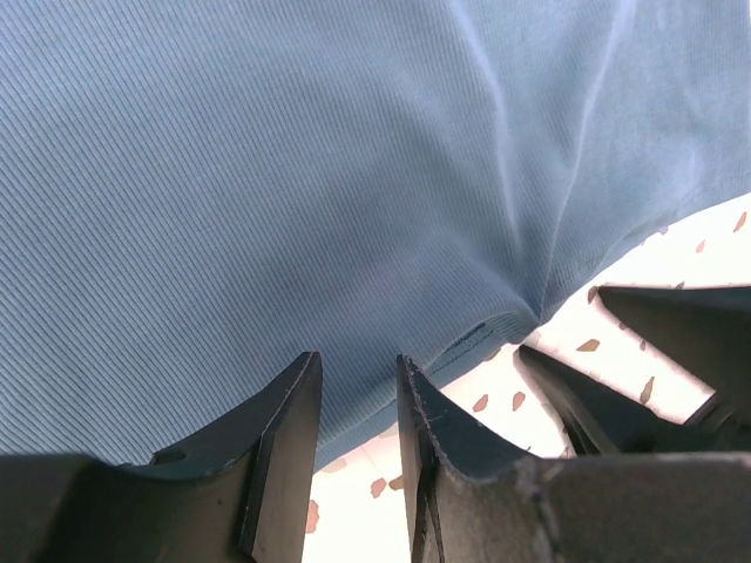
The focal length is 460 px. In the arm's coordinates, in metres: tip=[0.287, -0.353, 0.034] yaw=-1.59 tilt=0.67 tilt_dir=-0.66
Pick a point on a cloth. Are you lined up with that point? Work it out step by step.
Cloth: at (247, 184)
Going straight down, the gripper lands at: (335, 336)
Offset right in the picture ≈ -0.027 m
Offset up in the picture ≈ 0.054 m
Picture right, in the arm's axes = (cos(yaw), sin(yaw)) = (cos(-1.59), sin(-1.59)) = (-0.019, -1.000)
Picture up, in the arm's axes = (-sin(yaw), cos(yaw)) = (1.000, -0.019)
Move = offset right × picture right + offset up × picture up = -0.027 × (-0.019, -1.000) + 0.054 × (1.000, -0.019) = (0.055, 0.026) m
New position = tip + move = (0.287, -0.353) + (0.055, 0.026) = (0.342, -0.327) m
Length of the move = √(0.055² + 0.026²) = 0.061 m
Lined up (within 0.02 m)? 0.061 ≥ 0.02, so no
